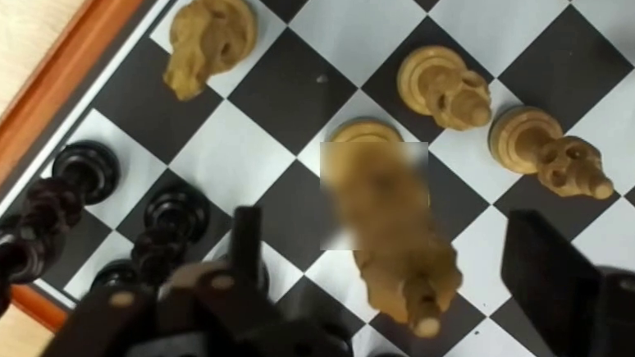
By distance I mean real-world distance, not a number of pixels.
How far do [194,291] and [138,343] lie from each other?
0.017 m

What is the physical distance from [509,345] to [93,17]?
0.783 ft

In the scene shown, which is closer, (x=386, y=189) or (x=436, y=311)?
(x=436, y=311)

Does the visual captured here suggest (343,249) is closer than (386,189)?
No

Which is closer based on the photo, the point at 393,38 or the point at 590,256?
the point at 393,38

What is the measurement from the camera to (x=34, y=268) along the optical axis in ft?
0.854

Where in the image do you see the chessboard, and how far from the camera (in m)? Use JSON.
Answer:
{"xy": [69, 60], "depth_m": 0.247}

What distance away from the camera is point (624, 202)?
271 mm

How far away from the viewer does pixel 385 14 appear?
0.242 meters

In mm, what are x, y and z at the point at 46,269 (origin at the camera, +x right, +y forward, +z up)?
(-123, 266, -41)

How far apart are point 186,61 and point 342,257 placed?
0.142m

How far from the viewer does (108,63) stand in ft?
0.801

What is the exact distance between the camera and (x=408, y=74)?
240mm

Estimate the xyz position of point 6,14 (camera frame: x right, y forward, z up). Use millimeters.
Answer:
(-135, 253, 71)

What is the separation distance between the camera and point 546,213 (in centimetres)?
27.1

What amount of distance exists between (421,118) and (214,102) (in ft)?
0.285

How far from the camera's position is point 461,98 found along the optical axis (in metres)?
0.198

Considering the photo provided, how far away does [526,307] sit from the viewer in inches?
6.23
